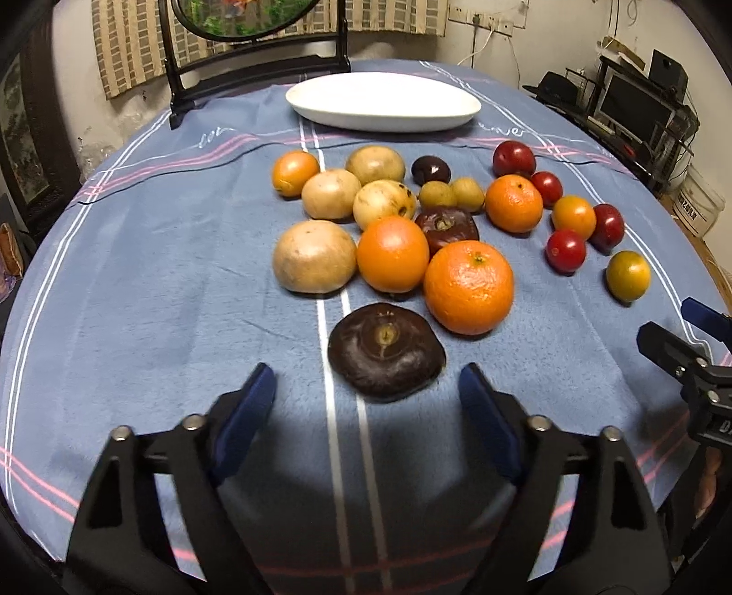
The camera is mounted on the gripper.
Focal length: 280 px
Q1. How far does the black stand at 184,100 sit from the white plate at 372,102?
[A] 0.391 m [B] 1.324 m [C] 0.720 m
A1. [A] 0.391 m

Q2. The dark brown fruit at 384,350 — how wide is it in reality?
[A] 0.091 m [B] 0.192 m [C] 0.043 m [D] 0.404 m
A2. [C] 0.043 m

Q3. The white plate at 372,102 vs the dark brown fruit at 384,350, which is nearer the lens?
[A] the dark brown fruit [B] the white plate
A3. [A] the dark brown fruit

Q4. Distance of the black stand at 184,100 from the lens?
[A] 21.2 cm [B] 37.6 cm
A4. [B] 37.6 cm

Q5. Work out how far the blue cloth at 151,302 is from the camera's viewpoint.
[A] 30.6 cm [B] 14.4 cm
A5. [B] 14.4 cm

